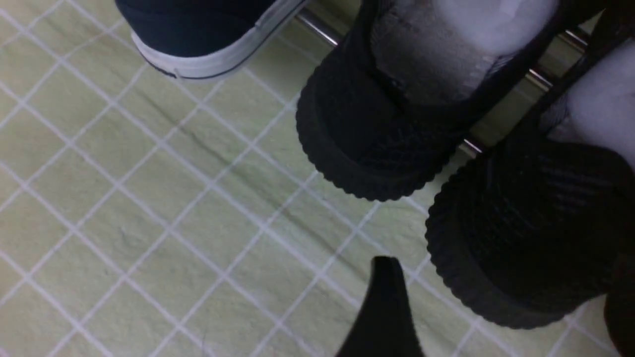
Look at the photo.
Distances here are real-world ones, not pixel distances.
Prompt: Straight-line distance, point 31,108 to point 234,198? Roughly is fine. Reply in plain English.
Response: The segment joining point 31,108 and point 234,198 has a length of 16 cm.

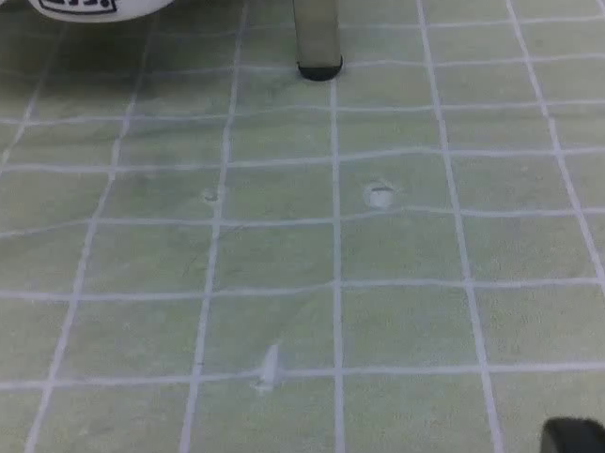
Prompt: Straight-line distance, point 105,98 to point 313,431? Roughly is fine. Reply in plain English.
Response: The segment joining point 105,98 and point 313,431 has a length of 22 cm.

